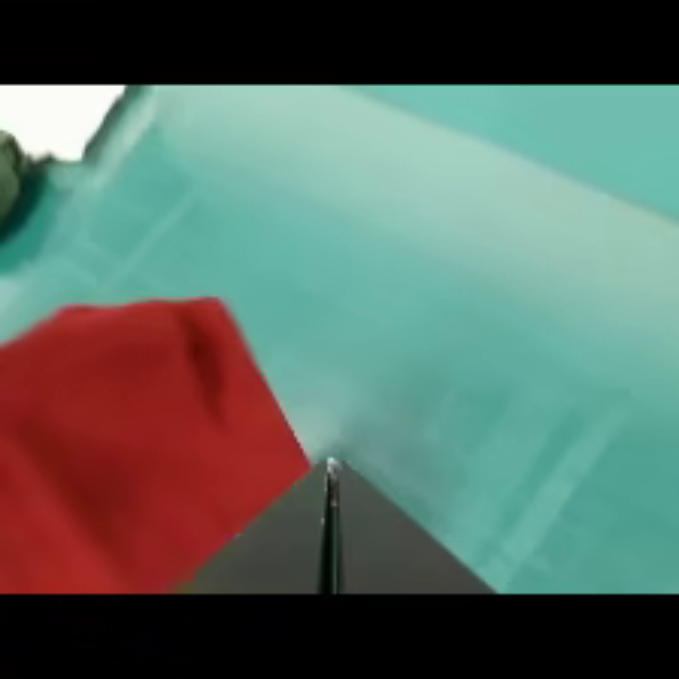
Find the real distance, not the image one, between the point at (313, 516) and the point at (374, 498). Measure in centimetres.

1.5 cm

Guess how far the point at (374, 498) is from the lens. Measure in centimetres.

14.1 cm

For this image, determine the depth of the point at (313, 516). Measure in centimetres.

13.3 cm

